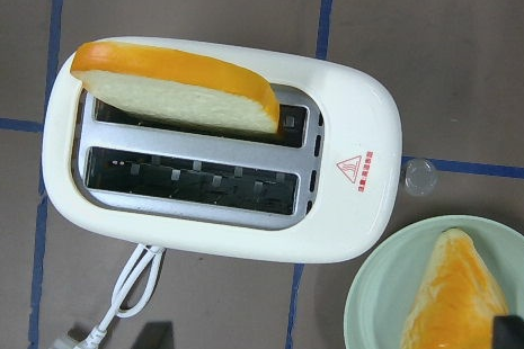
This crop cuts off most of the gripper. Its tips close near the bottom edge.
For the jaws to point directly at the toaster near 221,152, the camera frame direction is up.
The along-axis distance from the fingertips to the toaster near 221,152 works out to 16.6cm.
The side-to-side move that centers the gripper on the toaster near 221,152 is 5.6cm to the left.
